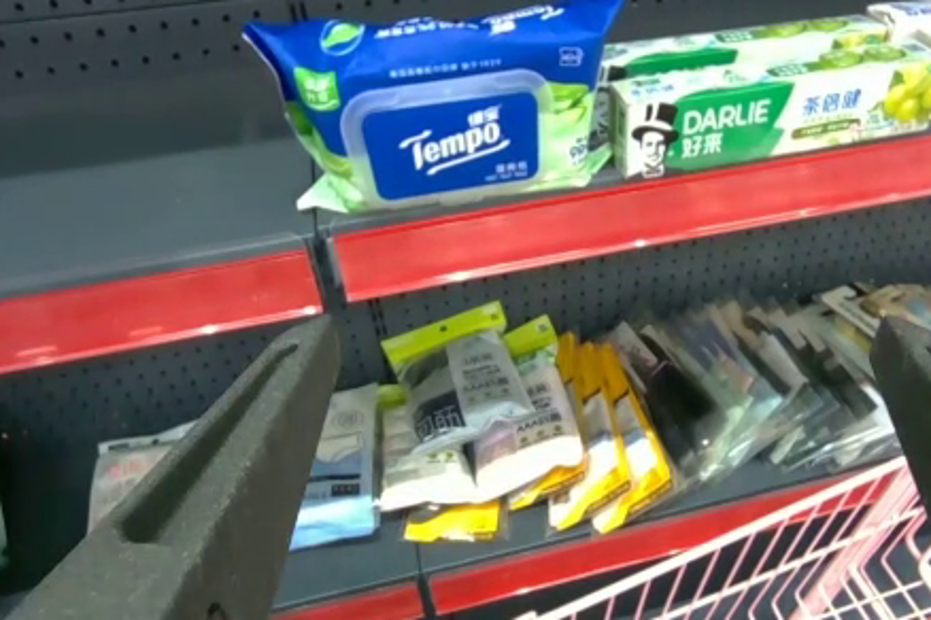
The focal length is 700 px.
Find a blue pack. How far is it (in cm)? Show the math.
Pixel: (438, 109)
Endpoints: (289, 119), (594, 89)
Apparent size = sqrt((594 - 289)^2 + (119 - 89)^2) = 306 px
Actual size: about 16.8 cm
Distance from the camera = focal length * actual size / apparent size = 700 * 16.8 / 306 = 38.4 cm
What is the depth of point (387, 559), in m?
0.71
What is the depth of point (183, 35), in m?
0.58
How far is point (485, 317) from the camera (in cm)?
86.2
